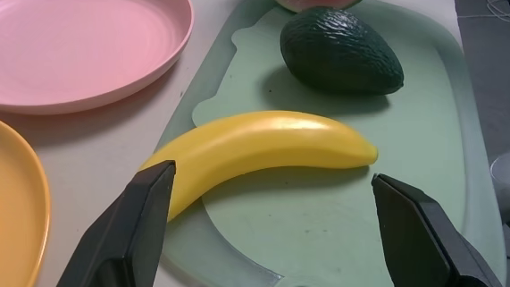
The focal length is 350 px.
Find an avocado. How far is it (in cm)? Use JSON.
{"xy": [330, 50], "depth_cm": 24.3}
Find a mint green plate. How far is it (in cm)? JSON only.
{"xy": [273, 233], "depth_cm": 20.3}
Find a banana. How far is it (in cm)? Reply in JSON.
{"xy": [225, 148], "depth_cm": 20.0}
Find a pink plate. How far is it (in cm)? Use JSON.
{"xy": [69, 35], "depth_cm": 29.6}
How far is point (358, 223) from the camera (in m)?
0.208
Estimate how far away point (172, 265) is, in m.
0.190
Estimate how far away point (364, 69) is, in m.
0.248
